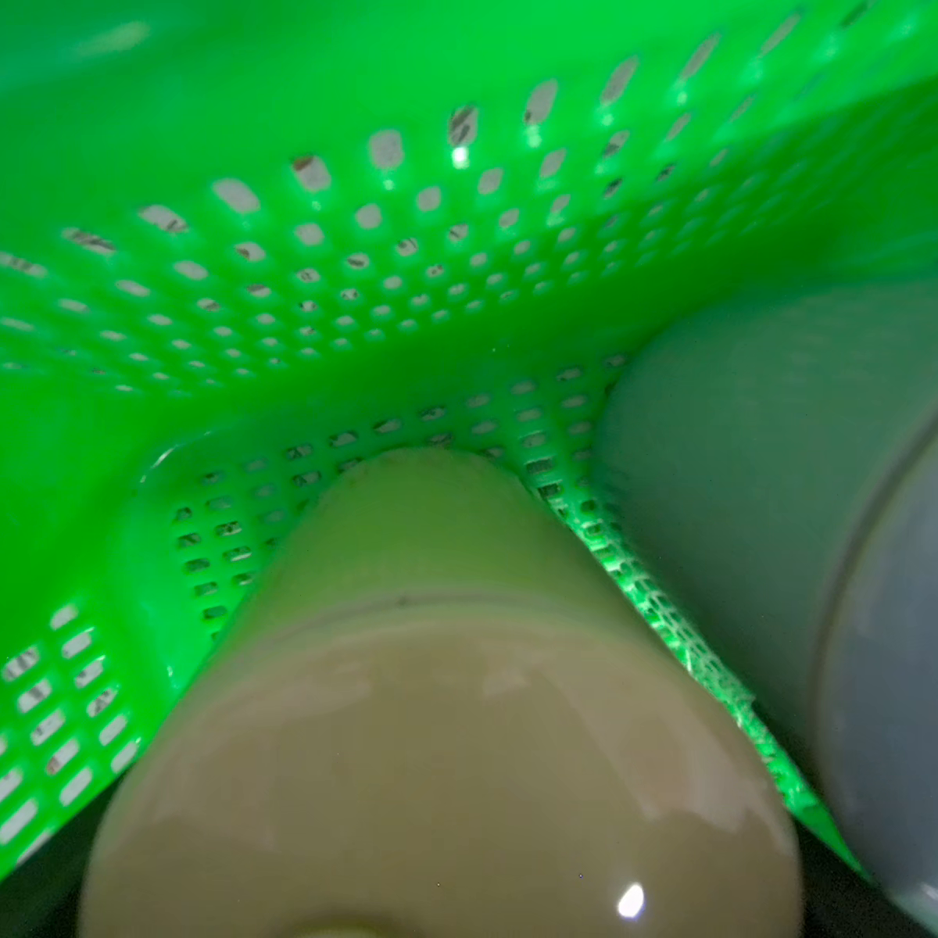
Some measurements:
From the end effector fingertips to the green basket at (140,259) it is 0.088 m.
